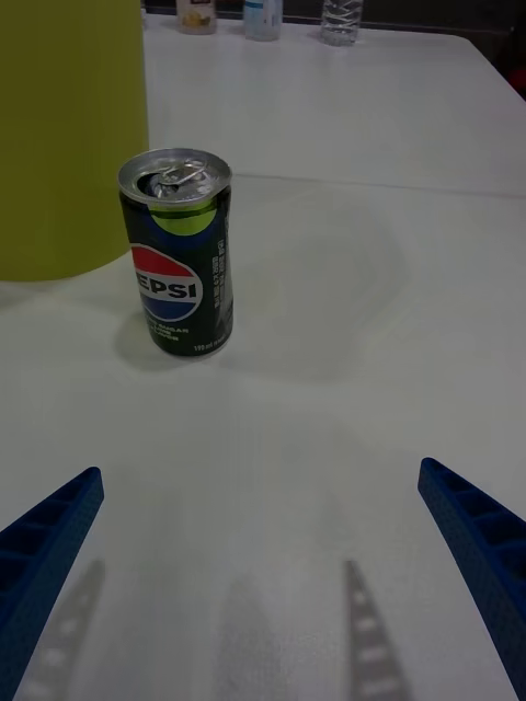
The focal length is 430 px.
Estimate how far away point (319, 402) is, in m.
0.242
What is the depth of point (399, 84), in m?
0.591
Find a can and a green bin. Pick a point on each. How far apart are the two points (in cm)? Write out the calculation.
Can: pixel (182, 259), depth ≈ 20.2 cm
Green bin: pixel (67, 131), depth ≈ 24.4 cm
Gap across the image ≈ 11.1 cm
Depth gap = 24.4 - 20.2 = 4.2 cm
Distance = √(gap across the image² + depth gap²) = √(11.1² + 4.2²) = 11.9 cm
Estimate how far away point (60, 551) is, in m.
0.107
